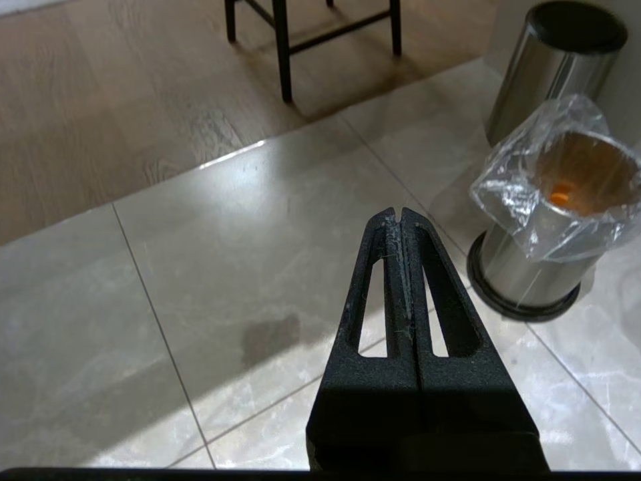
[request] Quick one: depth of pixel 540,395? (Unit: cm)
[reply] 73.9 cm
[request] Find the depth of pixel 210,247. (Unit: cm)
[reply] 97.8 cm
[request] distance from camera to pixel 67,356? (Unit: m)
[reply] 0.852 m
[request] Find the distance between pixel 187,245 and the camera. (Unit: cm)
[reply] 98.4 cm
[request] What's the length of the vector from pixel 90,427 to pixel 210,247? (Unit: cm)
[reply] 39.7 cm
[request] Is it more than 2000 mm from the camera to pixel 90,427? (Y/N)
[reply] N
